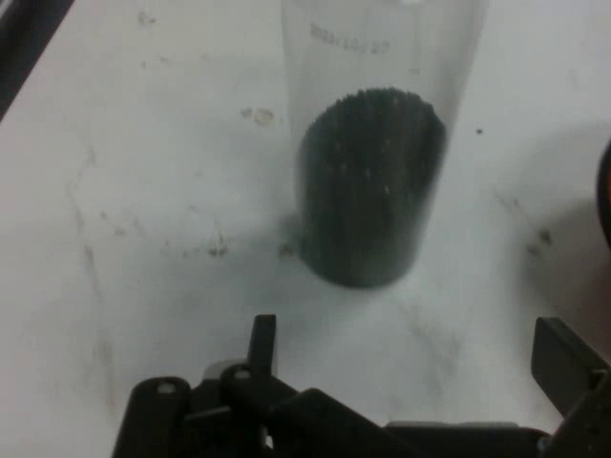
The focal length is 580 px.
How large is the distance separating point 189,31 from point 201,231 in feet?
0.547

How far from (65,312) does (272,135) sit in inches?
5.86

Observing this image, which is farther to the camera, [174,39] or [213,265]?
[174,39]

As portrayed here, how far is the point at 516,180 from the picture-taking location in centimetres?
31.9

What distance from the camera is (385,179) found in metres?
0.229

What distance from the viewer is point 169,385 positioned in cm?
12.2

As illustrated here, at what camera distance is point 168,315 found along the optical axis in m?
0.279

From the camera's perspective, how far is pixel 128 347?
0.886 ft

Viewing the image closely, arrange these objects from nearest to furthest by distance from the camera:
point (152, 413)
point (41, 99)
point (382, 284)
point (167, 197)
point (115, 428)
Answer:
point (152, 413), point (115, 428), point (382, 284), point (167, 197), point (41, 99)

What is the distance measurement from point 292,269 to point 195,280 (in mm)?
49

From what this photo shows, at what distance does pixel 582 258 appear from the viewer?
0.291m

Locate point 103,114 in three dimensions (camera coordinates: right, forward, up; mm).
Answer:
(-124, 356, 70)

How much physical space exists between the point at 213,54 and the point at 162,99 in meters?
0.050

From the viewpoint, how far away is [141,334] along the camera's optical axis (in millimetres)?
274

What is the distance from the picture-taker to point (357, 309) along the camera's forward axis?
278 mm

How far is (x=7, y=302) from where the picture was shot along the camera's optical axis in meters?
0.286

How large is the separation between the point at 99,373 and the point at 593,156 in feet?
0.928

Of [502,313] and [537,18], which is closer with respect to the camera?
[502,313]

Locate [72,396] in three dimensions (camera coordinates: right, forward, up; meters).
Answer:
(-0.103, 0.258, -0.075)

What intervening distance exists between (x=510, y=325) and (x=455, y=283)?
1.23 inches

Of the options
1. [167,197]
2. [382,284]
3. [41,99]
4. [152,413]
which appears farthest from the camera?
[41,99]

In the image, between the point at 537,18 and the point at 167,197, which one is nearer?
the point at 167,197

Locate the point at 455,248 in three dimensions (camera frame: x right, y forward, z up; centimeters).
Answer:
(7.7, 29.6, -1.0)
